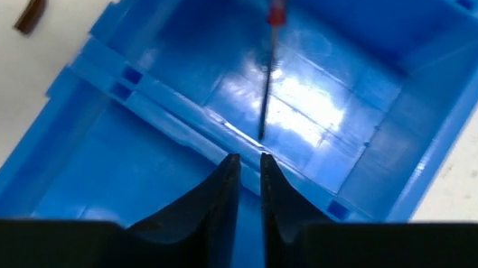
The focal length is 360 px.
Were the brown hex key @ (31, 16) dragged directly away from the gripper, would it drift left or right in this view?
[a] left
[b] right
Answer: a
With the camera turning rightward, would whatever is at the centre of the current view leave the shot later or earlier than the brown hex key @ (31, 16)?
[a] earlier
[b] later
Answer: b
